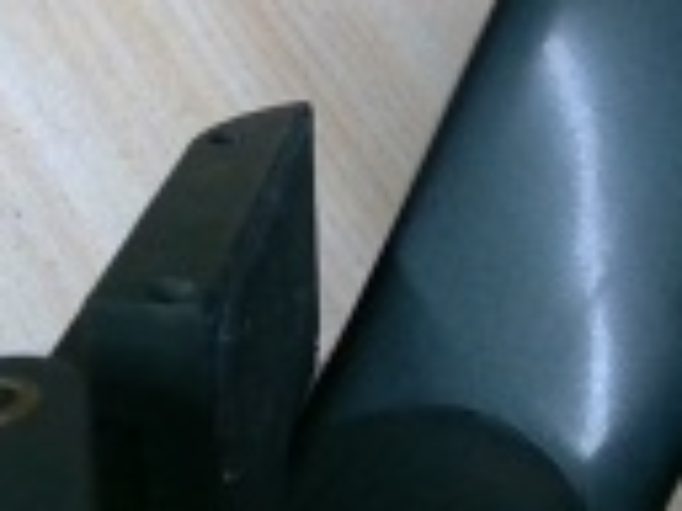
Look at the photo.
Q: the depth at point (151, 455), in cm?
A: Approx. 7.6 cm
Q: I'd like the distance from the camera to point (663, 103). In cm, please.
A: Approx. 11.4 cm
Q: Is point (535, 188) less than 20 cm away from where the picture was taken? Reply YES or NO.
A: YES
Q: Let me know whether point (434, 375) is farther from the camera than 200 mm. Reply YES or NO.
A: NO
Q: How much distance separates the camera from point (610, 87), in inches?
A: Approx. 4.5 in
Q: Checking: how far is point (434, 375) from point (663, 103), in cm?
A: Approx. 4.2 cm
